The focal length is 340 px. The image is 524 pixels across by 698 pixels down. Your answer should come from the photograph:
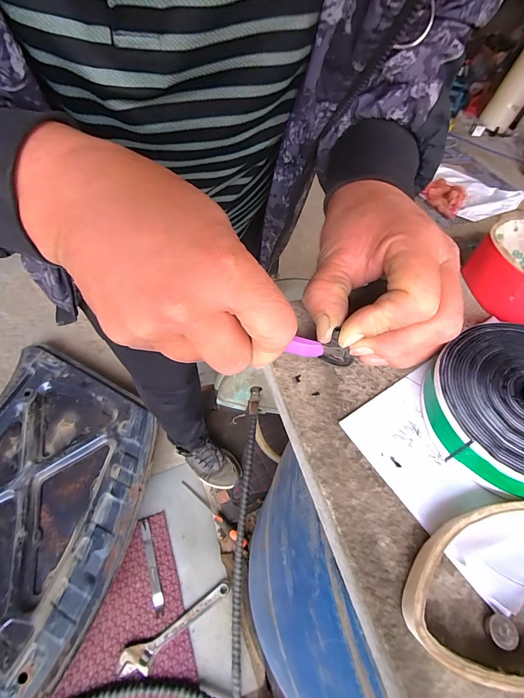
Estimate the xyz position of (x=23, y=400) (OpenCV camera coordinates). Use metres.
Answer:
(-0.807, 0.173, 1.163)

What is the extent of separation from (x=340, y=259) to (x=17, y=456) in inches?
49.20

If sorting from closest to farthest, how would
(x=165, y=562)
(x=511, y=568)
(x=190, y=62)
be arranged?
(x=511, y=568), (x=190, y=62), (x=165, y=562)

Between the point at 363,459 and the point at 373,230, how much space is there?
0.131 metres

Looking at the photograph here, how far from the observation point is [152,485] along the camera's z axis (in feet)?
3.460

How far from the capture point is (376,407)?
0.659 feet

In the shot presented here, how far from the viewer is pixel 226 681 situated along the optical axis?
0.792 m

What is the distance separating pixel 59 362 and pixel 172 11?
50.45 inches

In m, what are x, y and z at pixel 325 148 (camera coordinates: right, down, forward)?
(0.052, -0.164, 0.280)

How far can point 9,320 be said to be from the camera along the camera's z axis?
1.481 meters

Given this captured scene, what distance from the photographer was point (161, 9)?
15.8 cm

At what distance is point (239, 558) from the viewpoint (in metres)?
0.877

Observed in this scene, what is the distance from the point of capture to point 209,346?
175 mm

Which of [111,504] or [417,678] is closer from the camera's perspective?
[417,678]

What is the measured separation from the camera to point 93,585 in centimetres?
83.8

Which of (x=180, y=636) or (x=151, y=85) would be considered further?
(x=180, y=636)

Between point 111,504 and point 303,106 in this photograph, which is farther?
point 111,504

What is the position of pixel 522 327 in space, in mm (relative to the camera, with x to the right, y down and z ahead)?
(156, -13, 206)

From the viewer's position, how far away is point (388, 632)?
0.466 ft

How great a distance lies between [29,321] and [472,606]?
1749 mm

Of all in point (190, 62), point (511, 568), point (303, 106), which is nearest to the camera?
point (511, 568)

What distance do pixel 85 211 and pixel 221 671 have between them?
3.432ft

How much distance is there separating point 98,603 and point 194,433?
44.3cm
